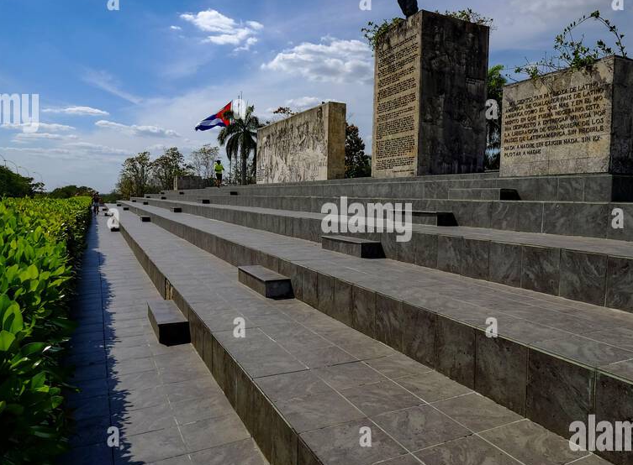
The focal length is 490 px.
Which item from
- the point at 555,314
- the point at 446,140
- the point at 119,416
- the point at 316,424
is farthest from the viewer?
the point at 446,140

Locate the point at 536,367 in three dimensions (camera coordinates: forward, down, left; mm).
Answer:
(2566, 750, -1228)

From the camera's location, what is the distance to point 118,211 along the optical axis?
29207mm

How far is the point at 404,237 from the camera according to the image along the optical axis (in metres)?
6.10

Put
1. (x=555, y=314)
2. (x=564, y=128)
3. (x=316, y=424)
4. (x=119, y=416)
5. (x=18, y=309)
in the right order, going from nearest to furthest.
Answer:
1. (x=18, y=309)
2. (x=316, y=424)
3. (x=555, y=314)
4. (x=119, y=416)
5. (x=564, y=128)

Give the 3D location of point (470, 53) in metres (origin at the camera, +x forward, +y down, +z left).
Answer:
(13.09, -4.83, -4.20)

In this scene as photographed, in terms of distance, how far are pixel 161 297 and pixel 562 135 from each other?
6888 mm

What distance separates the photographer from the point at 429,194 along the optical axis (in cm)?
950

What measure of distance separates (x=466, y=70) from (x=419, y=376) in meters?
11.6

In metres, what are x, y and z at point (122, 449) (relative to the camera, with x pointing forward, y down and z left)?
(3.48, 1.52, 1.33)

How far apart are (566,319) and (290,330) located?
2.41m

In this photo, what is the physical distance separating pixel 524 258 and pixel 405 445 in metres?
2.54

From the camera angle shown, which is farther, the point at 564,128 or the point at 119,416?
the point at 564,128

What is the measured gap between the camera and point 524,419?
103 inches

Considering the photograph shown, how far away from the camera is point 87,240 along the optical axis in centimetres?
1779

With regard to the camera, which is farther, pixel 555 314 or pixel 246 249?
pixel 246 249

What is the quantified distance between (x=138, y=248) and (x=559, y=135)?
965 centimetres

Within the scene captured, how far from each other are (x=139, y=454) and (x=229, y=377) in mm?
856

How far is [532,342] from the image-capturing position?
2.71 metres

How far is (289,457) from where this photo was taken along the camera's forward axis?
271cm

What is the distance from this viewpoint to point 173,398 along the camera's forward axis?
14.0 feet

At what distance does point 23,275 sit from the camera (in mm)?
2869

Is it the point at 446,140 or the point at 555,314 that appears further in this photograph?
the point at 446,140
